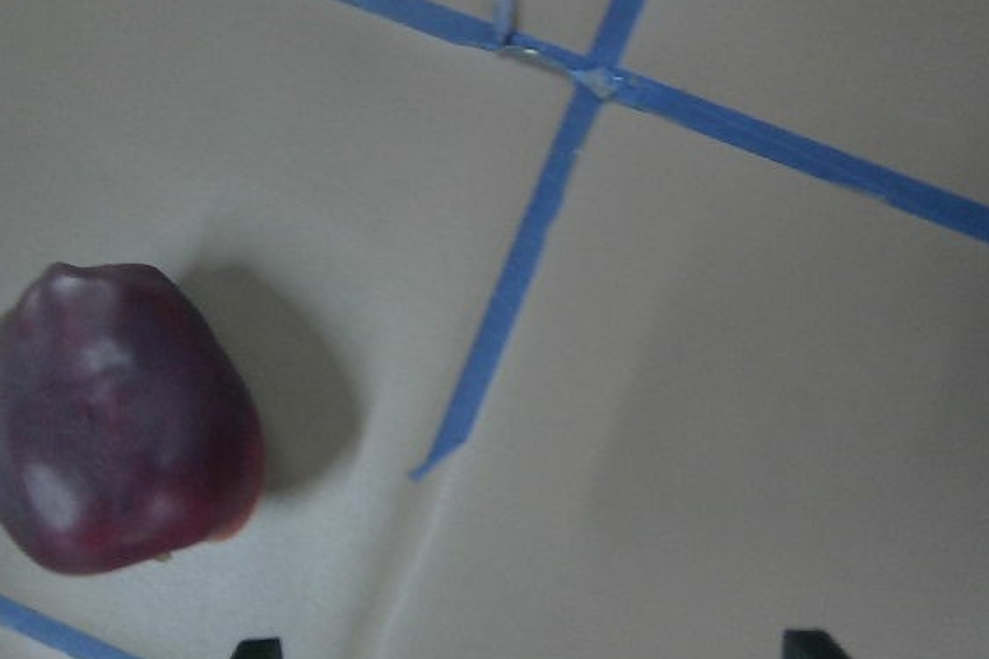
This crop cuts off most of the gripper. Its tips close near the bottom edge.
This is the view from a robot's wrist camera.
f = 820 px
What two moves in the plane normal to the approach direction would put the TCP in line with the red apple? Left: 10.6 cm; up: 2.7 cm
How far in front of the tool tip does the red apple sit along the approach axis, ignoring sideways offset? 6.5 cm
